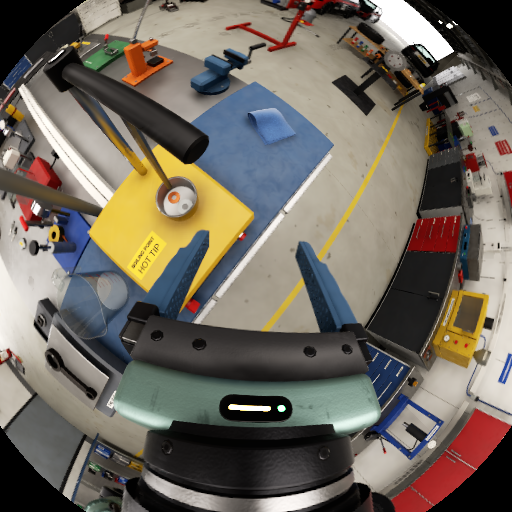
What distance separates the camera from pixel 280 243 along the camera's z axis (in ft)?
5.041

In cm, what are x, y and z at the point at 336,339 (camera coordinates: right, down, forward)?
(3.0, 3.1, 6.0)

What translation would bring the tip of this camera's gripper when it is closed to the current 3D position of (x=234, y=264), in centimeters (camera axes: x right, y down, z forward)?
(-4.6, 3.0, 24.5)

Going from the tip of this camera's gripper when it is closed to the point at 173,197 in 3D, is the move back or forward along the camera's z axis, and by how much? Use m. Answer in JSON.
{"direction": "forward", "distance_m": 0.148}

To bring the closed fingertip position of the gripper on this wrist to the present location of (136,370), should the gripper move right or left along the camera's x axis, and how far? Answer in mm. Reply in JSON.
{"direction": "left", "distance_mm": 33}

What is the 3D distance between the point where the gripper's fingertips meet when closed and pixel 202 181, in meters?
0.233

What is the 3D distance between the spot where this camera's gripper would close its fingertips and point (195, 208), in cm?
18.8

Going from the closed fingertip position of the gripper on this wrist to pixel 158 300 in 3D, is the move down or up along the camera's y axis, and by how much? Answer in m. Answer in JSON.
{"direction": "down", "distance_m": 0.033}

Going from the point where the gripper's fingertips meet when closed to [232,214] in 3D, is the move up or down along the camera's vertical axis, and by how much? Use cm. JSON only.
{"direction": "up", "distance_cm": 6.8}

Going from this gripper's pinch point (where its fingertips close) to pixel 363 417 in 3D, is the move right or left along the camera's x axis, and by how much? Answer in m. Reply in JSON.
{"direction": "right", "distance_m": 0.033}

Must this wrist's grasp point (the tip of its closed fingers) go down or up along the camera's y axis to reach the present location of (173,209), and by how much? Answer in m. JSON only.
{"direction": "up", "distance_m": 0.076}

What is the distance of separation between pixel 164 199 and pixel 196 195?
8.2 cm

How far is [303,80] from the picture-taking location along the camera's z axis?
1.537 meters

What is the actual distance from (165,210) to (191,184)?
0.077 metres

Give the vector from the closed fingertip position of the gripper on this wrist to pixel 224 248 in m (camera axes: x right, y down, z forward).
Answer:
(-0.057, -0.003, 0.179)

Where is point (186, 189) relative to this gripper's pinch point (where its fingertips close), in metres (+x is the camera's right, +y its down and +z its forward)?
(-0.130, -0.116, 0.153)

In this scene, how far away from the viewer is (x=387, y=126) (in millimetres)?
1915

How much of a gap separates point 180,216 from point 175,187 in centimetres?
8.3

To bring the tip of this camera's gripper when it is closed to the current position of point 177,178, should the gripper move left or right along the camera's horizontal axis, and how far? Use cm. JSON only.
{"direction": "left", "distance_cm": 13.1}

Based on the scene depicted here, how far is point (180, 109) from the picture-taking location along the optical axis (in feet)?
1.610
